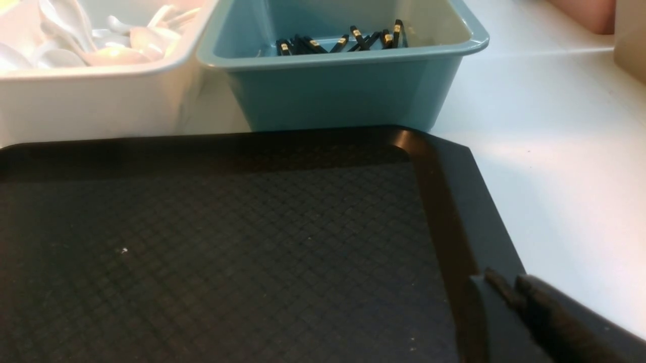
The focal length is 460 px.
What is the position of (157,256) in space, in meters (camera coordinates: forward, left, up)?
(0.318, 0.121, -0.046)

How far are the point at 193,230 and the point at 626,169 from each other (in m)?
0.346

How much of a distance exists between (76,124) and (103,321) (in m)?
0.205

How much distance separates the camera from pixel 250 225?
338mm

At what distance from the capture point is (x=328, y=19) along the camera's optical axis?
0.589 meters

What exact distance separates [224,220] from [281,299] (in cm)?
8.9

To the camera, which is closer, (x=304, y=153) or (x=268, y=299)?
(x=268, y=299)

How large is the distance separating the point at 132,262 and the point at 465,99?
35.0 centimetres

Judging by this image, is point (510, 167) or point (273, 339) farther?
point (510, 167)

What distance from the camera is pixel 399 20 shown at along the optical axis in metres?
0.582

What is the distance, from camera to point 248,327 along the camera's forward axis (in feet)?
0.885

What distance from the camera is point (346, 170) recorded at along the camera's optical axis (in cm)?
38.2

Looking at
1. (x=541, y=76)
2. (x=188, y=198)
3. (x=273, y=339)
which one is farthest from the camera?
(x=541, y=76)

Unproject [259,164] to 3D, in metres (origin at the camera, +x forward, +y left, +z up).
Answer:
(0.393, 0.063, 0.022)

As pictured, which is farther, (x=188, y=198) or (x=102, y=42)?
(x=102, y=42)

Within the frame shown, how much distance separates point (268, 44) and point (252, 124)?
0.217 m

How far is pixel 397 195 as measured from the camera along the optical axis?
0.354 metres

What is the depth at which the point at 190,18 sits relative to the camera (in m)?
0.545

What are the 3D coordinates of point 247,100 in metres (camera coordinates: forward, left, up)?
(0.383, 0.071, 0.075)

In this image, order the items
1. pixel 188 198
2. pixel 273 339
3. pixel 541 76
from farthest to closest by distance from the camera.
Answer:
pixel 541 76, pixel 188 198, pixel 273 339

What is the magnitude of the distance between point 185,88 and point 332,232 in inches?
7.88

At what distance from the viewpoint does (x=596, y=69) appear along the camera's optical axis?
1.676 feet

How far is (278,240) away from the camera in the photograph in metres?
0.324
